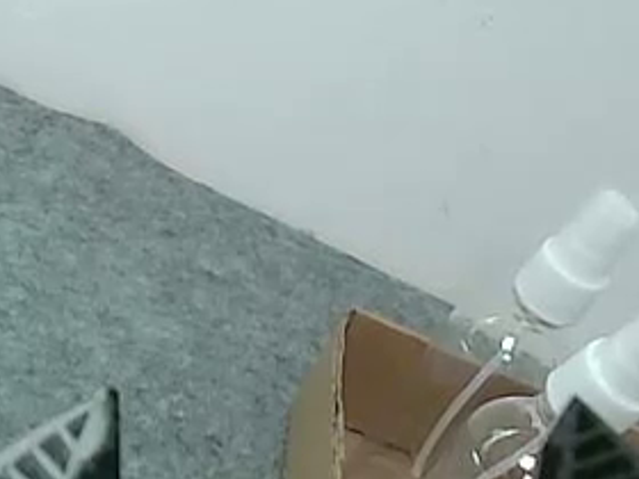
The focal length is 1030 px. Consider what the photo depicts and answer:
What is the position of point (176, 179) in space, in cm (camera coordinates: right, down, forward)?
(-7.0, -3.0, 50.1)

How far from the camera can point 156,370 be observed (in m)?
0.39

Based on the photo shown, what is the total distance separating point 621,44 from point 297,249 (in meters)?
0.17

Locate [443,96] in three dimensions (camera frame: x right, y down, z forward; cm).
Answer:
(5.6, -6.5, 47.7)

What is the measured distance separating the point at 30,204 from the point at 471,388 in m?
0.20

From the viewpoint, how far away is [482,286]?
52.2cm

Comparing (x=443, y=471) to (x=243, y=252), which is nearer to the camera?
(x=443, y=471)

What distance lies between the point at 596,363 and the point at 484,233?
24.3 centimetres

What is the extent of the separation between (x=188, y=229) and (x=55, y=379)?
0.423 feet

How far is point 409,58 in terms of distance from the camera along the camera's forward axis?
47.0 centimetres

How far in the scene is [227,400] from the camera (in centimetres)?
39.2

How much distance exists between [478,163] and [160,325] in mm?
174

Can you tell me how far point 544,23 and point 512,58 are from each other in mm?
20

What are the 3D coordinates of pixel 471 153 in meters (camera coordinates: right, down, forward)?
(0.070, -0.040, 0.489)

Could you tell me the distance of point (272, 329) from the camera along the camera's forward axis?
44.1 centimetres

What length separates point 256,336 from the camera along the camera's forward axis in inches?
17.00

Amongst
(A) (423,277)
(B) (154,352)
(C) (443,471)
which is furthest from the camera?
(A) (423,277)

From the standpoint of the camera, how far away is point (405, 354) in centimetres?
38.4

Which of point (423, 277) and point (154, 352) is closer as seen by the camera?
point (154, 352)

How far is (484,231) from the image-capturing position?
50.7cm

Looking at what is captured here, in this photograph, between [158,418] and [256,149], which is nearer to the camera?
[158,418]

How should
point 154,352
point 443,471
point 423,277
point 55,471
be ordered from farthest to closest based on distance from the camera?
1. point 423,277
2. point 154,352
3. point 443,471
4. point 55,471

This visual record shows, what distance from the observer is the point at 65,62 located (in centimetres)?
49.1
